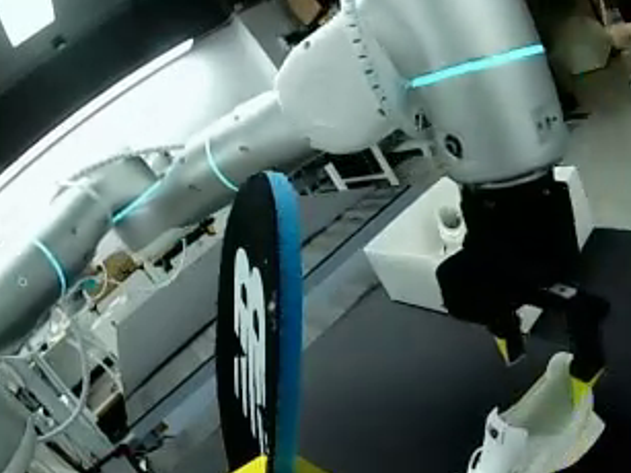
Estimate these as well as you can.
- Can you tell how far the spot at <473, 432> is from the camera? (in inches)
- 21.1 in
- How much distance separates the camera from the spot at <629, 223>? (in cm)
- 182.0 cm
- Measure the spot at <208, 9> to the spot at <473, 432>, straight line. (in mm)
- 5333 mm
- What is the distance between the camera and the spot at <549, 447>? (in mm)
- 367 mm
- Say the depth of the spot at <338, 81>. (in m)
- 0.298 m
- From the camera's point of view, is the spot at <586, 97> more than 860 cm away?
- nope
